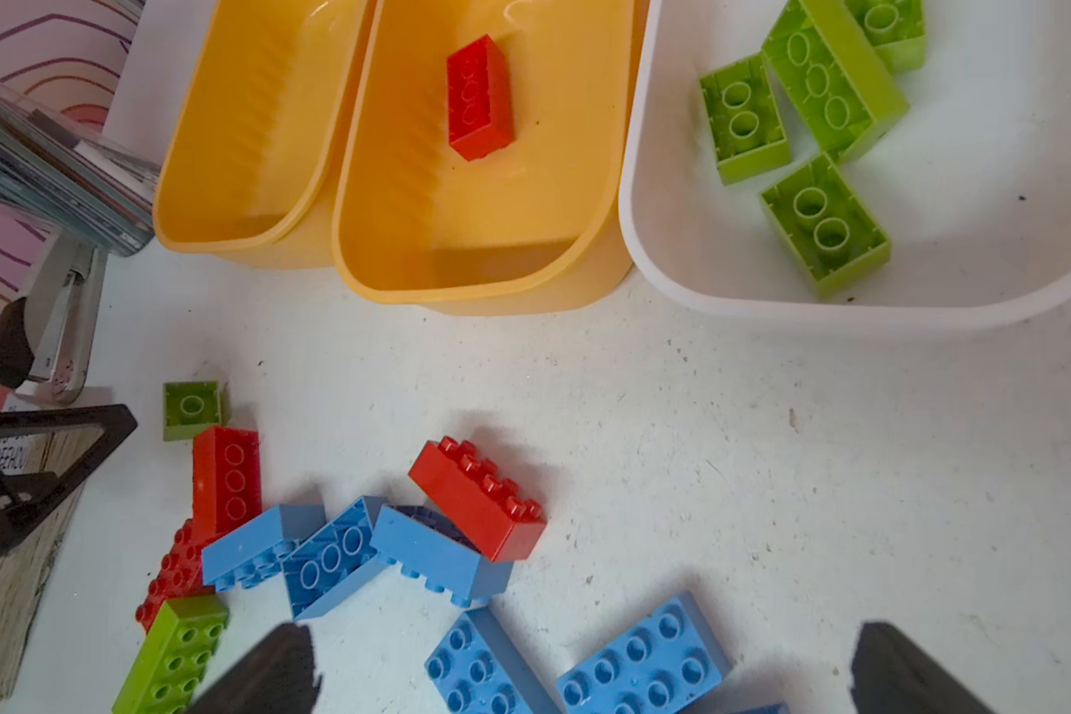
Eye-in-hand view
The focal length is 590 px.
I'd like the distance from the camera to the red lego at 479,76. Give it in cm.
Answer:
35.0 cm from the camera.
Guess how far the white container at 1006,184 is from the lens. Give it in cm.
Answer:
23.4 cm, roughly.
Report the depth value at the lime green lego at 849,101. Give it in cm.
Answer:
It's 24.0 cm away.
